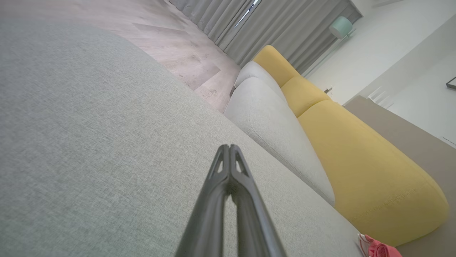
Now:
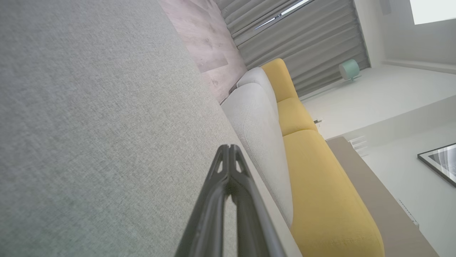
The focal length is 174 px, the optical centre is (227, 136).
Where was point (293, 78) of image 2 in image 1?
[288, 58]
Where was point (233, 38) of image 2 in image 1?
[217, 45]
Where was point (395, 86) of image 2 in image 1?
[395, 24]
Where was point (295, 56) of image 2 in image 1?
[282, 37]
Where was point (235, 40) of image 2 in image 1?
[220, 45]
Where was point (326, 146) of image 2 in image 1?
[345, 111]
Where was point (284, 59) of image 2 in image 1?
[272, 44]
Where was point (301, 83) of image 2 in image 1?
[298, 60]
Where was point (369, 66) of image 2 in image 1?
[360, 16]
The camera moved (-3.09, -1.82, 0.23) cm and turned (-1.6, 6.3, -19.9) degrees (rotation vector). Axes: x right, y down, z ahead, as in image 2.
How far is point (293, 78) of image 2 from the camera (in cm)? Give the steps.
In image 1: (288, 58)
Lens distortion: small
Without the rotation = (288, 58) rotated by (1.6, -6.3, 19.9) degrees = (291, 77)
Shift in x = 291 - 293 = -2 px, too small to triangulate
Depth by eye ~ 340.7 cm
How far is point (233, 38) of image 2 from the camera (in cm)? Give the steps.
In image 1: (217, 45)
Lens distortion: small
Without the rotation = (217, 45) rotated by (1.6, -6.3, 19.9) degrees = (231, 37)
Shift in x = 231 - 233 = -2 px, too small to triangulate
Depth by eye ~ 327.6 cm
